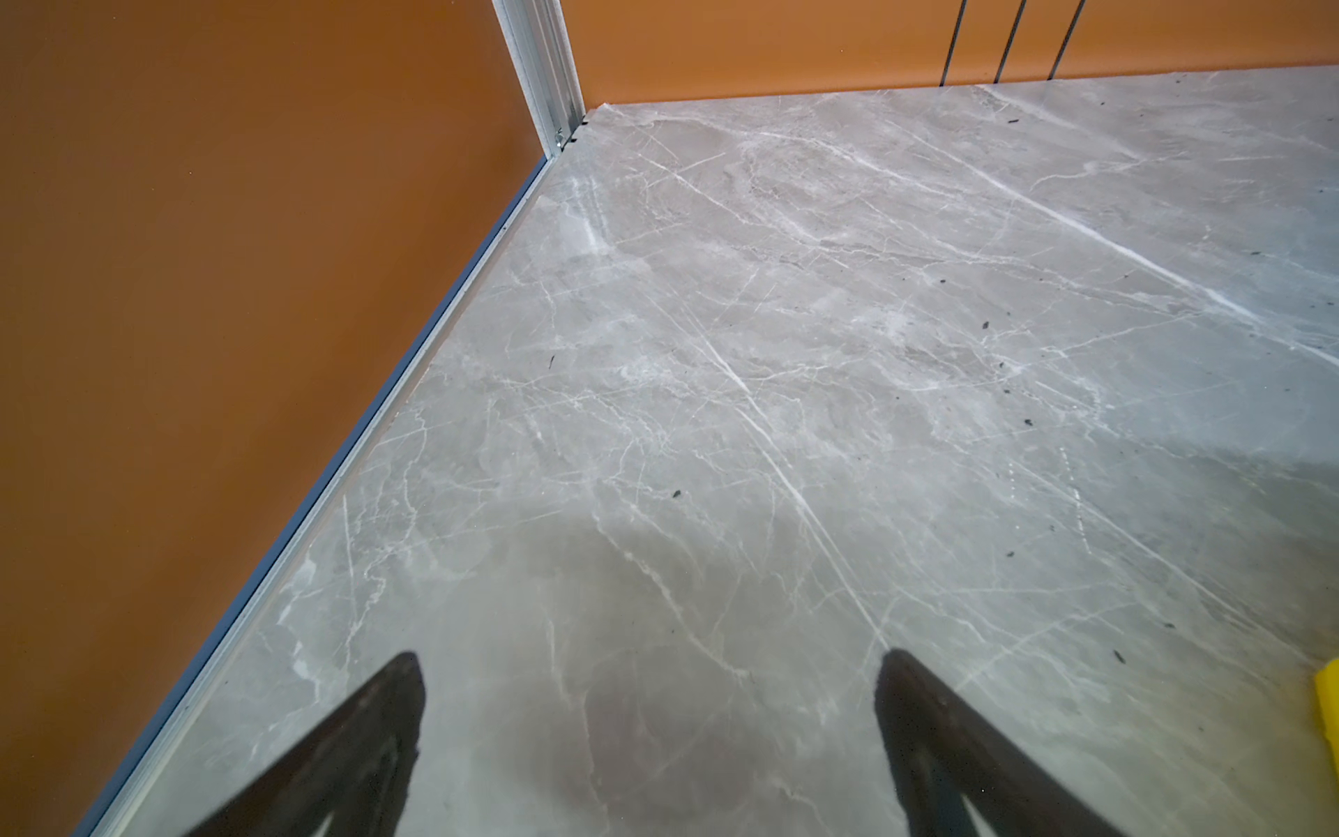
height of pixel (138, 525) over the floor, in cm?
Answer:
1.7
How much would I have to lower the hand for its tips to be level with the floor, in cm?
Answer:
7.8
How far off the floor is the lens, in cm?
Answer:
18.2
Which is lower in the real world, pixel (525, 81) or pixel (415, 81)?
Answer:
pixel (525, 81)
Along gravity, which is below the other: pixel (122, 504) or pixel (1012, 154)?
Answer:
pixel (1012, 154)
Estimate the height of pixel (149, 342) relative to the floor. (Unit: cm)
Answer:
6.6
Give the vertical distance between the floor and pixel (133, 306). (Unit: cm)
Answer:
8.0
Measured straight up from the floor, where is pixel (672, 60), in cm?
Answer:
1.6
